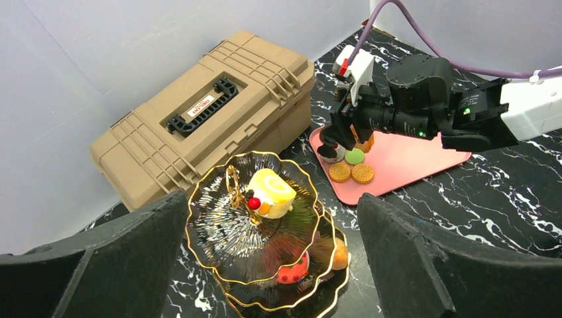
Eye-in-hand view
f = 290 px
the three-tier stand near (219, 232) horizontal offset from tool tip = left by 6.6 centimeters
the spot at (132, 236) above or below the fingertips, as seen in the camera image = below
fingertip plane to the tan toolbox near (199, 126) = 30.1 centimeters
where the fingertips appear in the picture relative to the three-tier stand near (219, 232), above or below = above
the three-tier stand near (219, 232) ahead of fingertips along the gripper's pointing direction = 7.6 centimeters
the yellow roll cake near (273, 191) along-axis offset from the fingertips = 10.8 centimeters
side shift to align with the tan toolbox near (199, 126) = left by 13.6 centimeters
